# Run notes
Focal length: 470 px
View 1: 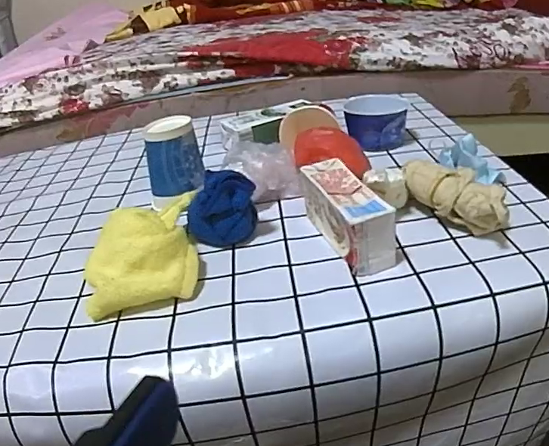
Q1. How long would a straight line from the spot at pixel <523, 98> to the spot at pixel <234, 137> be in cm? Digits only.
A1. 63.6

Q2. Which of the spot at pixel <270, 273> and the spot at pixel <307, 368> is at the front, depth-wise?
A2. spot at pixel <307, 368>

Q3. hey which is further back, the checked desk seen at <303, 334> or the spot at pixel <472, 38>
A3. spot at pixel <472, 38>

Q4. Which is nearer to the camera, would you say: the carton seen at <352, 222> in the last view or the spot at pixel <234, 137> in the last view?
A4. carton seen at <352, 222> in the last view

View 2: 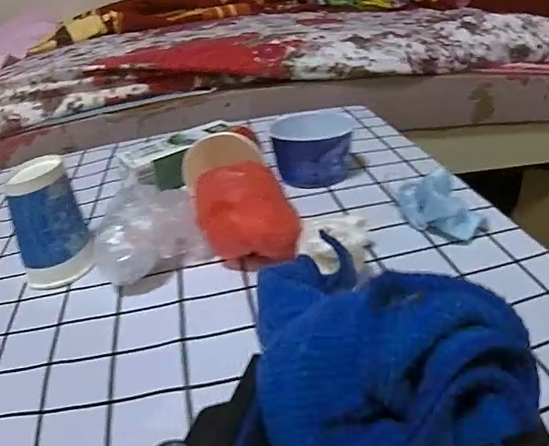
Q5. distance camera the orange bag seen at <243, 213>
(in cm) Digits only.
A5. 29.8

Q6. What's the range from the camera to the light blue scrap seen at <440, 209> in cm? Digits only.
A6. 30.7

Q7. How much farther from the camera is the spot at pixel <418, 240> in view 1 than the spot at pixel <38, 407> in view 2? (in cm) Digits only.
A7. 14.1

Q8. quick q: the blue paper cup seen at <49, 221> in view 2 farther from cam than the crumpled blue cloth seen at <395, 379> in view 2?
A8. Yes.

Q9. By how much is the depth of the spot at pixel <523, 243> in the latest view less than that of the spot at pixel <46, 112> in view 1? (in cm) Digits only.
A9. 45.7

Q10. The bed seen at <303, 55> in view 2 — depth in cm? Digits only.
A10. 67.5

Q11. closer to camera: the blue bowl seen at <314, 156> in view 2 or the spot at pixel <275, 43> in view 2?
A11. blue bowl seen at <314, 156> in view 2

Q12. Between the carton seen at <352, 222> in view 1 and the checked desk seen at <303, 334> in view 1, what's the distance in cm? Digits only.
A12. 8.3

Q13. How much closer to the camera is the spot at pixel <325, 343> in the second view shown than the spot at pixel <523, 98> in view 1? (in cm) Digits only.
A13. 75.0

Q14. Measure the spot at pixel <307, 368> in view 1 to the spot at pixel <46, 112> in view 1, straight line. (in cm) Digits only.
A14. 71.6

